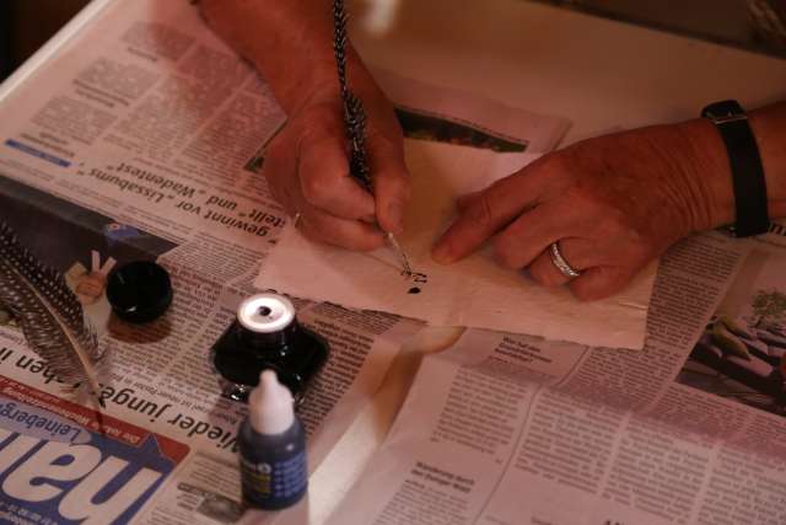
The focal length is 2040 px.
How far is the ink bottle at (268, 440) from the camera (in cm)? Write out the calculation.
Edge pixels: (267, 369), (276, 510)
Real size ≈ 6.9 cm
Apparent size = sqrt((276 - 267)^2 + (510 - 369)^2) = 141 px
Depth = focal length * real size / apparent size = 2040 * 6.9 / 141 = 99.8 cm
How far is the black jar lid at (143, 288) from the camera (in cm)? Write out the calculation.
Edge pixels: (105, 292), (173, 292)
Real size ≈ 3.6 cm
Apparent size = 173 - 105 = 68 px
Depth = focal length * real size / apparent size = 2040 * 3.6 / 68 = 108.0 cm
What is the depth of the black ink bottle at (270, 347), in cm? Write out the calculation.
Edge pixels: (211, 349), (329, 348)
Real size ≈ 6.1 cm
Apparent size = sqrt((329 - 211)^2 + (349 - 348)^2) = 118 px
Depth = focal length * real size / apparent size = 2040 * 6.1 / 118 = 105.5 cm
